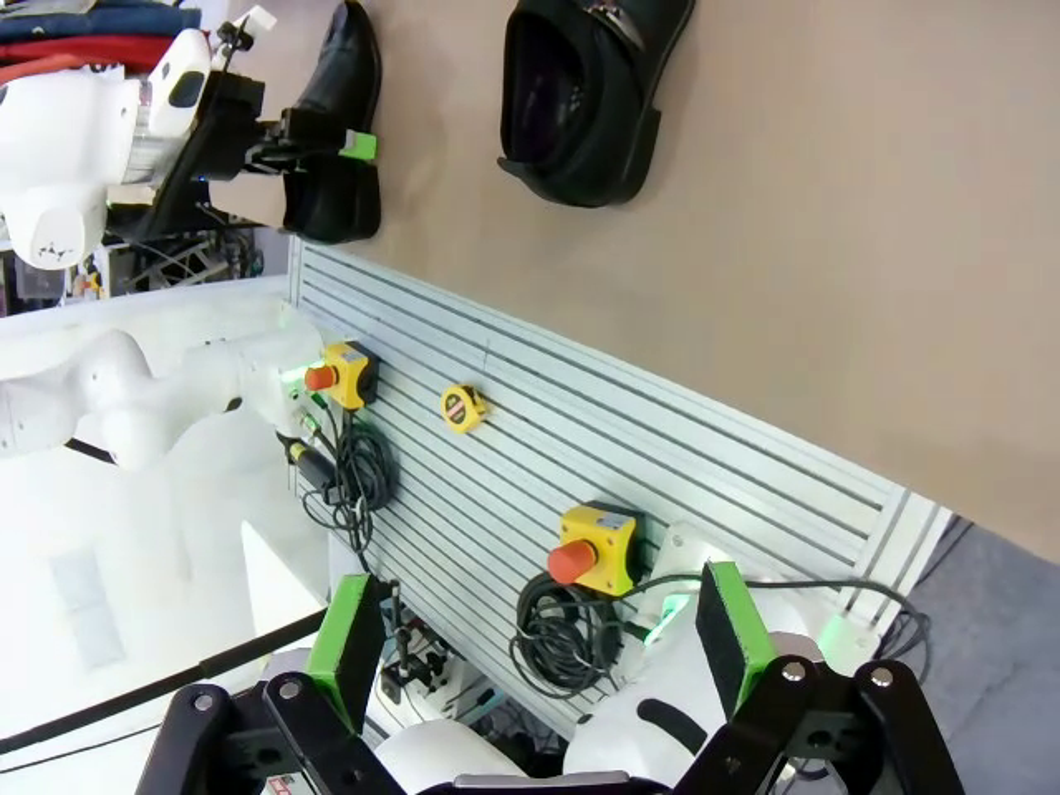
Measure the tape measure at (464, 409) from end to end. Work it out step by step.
Real size ≈ 6.1 cm
Edge pixels: (449, 387), (475, 426)
Size in pixels = √((475 − 449)² + (426 − 387)²) = 47 px
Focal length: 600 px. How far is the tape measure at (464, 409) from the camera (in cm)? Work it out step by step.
Depth = focal length × real size ÷ size in pixels = 600 × 6.1 ÷ 47 = 77.9 cm
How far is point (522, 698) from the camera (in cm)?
83.2
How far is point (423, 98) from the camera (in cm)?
51.5
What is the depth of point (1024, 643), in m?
0.941
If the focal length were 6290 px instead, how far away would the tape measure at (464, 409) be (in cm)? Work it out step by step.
Depth = focal length × real size ÷ size in pixels = 6290 × 6.1 ÷ 47 = 816.4 cm
